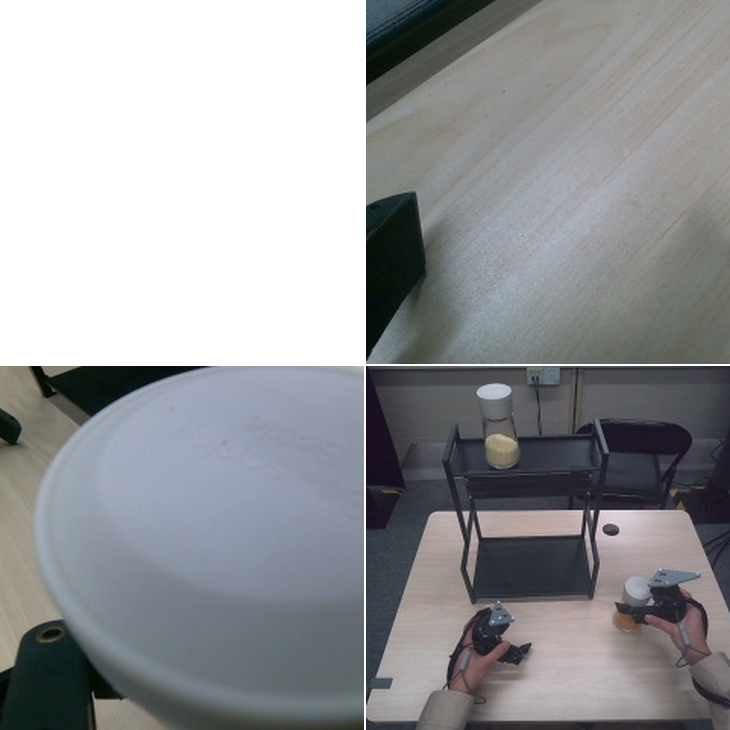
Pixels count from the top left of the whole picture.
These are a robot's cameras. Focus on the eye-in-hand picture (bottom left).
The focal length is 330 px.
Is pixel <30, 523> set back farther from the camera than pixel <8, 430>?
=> No
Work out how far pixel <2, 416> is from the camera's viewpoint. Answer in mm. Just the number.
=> 287
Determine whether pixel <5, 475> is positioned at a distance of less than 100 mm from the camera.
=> No
